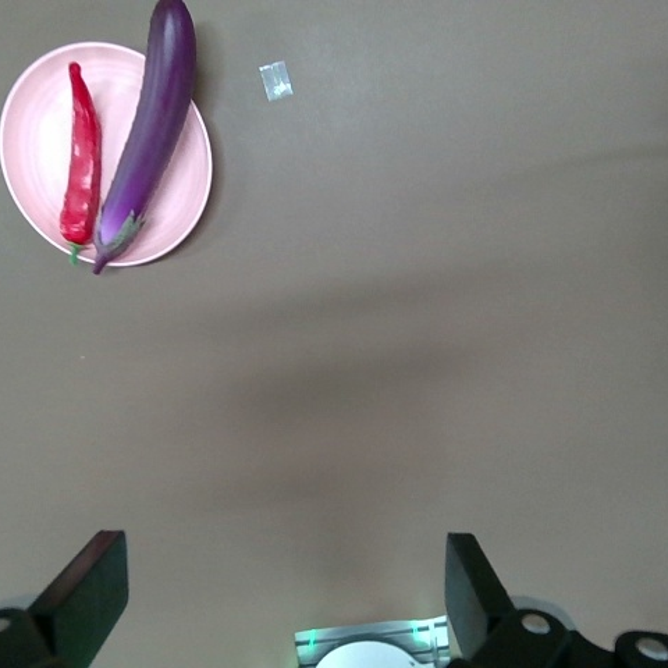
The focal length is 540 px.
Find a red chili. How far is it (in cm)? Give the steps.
Position in the image: (85, 170)
Edges: (77, 254), (86, 87)
Apparent size = sqrt((86 - 77)**2 + (254 - 87)**2) = 167 px
Real size ~ 15.3 cm
Distance from the camera = focal length * real size / apparent size = 540 * 15.3 / 167 = 49.5 cm
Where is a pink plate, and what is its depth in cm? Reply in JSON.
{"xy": [35, 121], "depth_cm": 50.7}
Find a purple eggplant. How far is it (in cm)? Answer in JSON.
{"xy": [169, 77], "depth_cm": 44.6}
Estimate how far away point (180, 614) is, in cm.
67.7
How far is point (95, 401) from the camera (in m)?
0.597
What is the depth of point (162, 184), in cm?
52.6
